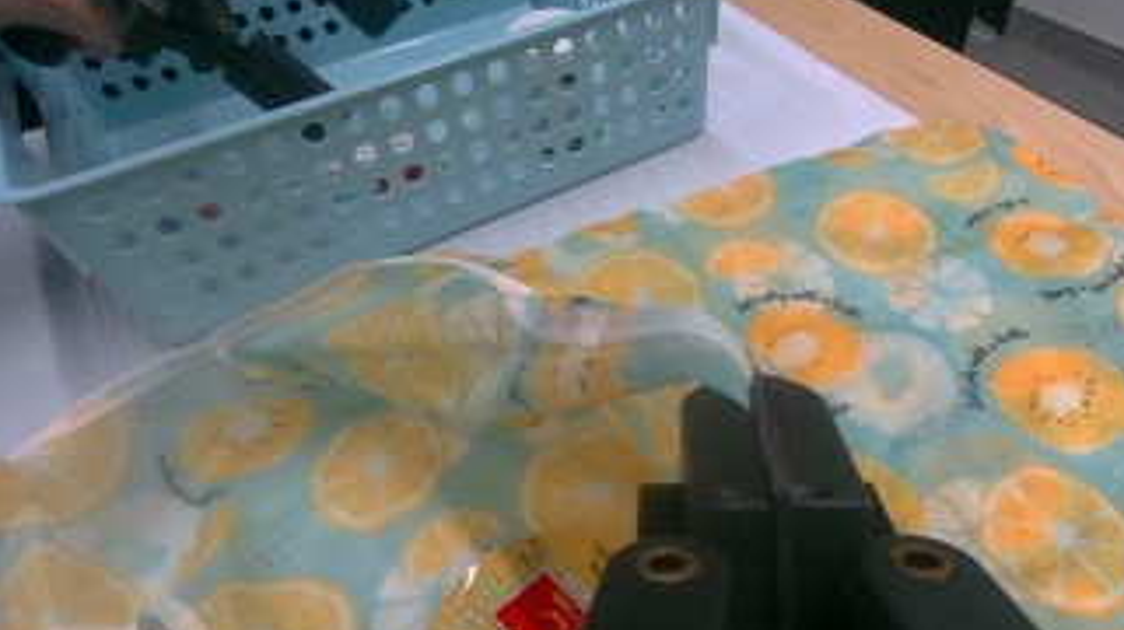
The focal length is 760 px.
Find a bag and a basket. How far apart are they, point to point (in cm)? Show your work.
Bag: at (1027, 414), depth ~ 26.6 cm
Basket: at (372, 159), depth ~ 29.7 cm
Difference across the image ~ 26.2 cm
Depth difference = 29.7 - 26.6 = 3.1 cm
Total distance = sqrt(difference across the image**2 + depth difference**2) = sqrt(26.2**2 + 3.1**2) = 26.4 cm
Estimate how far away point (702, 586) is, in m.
0.070
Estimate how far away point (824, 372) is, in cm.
28.3
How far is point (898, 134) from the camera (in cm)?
36.8
